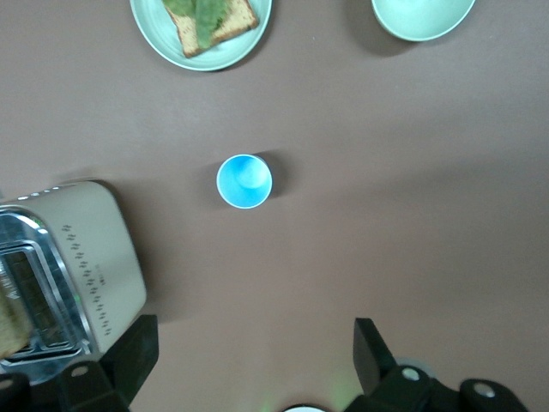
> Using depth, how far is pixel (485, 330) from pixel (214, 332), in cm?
49.8
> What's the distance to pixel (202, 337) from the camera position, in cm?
63.1
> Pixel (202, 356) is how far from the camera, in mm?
643
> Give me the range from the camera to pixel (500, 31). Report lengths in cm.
46.8
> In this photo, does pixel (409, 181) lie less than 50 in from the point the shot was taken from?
yes
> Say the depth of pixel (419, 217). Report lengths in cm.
54.7
